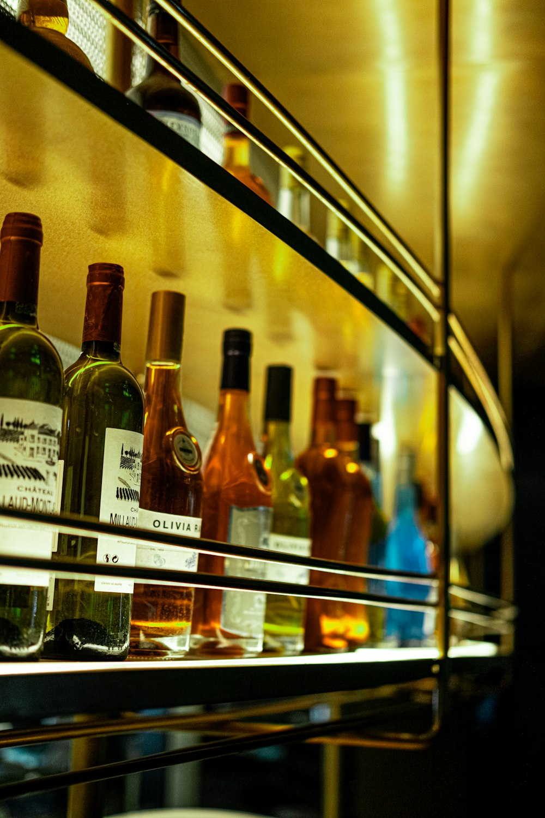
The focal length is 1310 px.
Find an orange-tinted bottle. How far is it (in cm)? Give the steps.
Location: (166, 490)
Endpoints: (163, 657), (166, 290)
Size in pixels = √((166 − 163)² + (657 − 290)²) = 367 px
Physical size ≈ 30.2 cm
Depth = focal length × physical size / size in pixels = 1310 × 30.2 / 367 = 107.8 cm
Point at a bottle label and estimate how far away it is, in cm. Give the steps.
Location: (119, 504)
Endpoints: (113, 592), (122, 428)
Size in pixels = √((122 − 113)² + (592 − 428)²) = 164 px
Physical size ≈ 11.8 cm
Depth = focal length × physical size / size in pixels = 1310 × 11.8 / 164 = 94.3 cm
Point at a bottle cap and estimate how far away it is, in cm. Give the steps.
Location: (104, 302)
Endpoints: (101, 340), (106, 262)
Size in pixels = √((106 − 101)² + (340 − 262)²) = 78 px
Physical size ≈ 5.9 cm
Depth = focal length × physical size / size in pixels = 1310 × 5.9 / 78 = 99.1 cm
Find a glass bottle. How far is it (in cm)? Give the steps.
Location: (96, 479)
Endpoints: (90, 656), (106, 263)
Size in pixels = √((106 − 90)² + (656 − 263)²) = 393 px
Physical size ≈ 28.6 cm
Depth = focal length × physical size / size in pixels = 1310 × 28.6 / 393 = 95.3 cm
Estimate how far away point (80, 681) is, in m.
0.79
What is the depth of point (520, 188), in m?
1.94
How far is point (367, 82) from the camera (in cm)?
162.2
